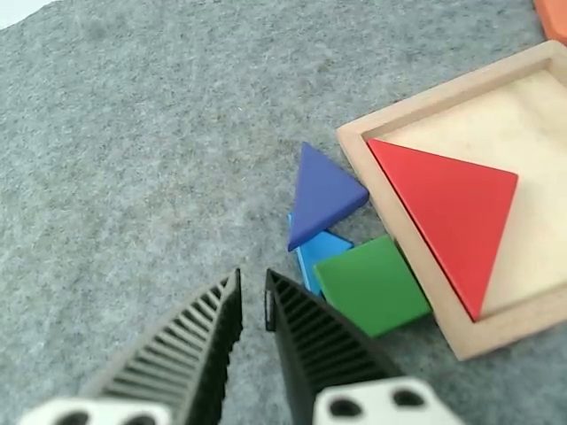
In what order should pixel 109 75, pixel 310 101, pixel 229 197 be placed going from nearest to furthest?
pixel 229 197 → pixel 310 101 → pixel 109 75

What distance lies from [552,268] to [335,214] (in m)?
0.089

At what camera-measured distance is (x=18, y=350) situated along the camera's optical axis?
19.8cm

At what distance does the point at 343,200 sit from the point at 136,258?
111 mm

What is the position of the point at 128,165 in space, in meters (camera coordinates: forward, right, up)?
(0.244, -0.094, 0.030)

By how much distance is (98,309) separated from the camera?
0.199 m

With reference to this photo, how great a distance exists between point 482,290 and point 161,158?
0.184m

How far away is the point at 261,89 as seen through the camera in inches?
9.81

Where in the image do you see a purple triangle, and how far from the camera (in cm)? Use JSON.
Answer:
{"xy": [323, 191], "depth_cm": 19.2}

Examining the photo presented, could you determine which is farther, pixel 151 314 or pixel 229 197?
pixel 229 197

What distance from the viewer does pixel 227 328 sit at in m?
0.109

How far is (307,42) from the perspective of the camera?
0.855 feet

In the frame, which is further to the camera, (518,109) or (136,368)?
(518,109)

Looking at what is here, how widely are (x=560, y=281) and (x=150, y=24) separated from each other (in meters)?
0.316

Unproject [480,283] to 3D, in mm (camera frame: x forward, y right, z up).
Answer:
(159, 78, -27)

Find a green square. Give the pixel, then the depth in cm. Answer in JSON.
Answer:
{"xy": [372, 285], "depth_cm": 16.2}

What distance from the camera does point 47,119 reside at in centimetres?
28.6

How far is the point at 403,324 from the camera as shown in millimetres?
154

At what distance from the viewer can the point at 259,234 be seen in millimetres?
199
